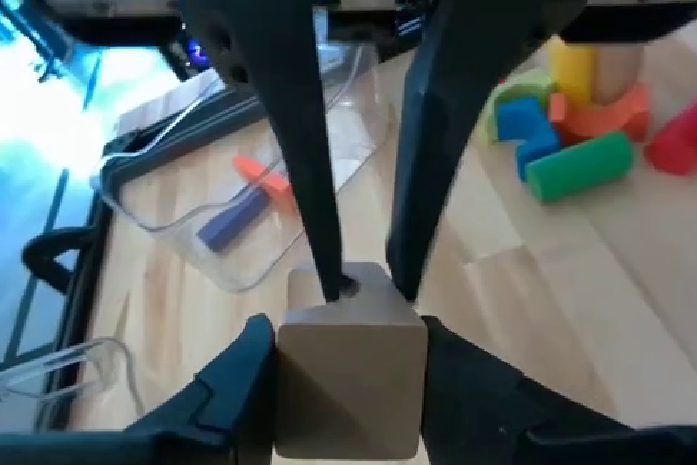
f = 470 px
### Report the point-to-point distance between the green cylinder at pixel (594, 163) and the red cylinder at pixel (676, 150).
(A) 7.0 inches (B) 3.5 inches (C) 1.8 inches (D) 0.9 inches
(C) 1.8 inches

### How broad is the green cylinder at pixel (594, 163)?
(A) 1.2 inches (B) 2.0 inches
(A) 1.2 inches

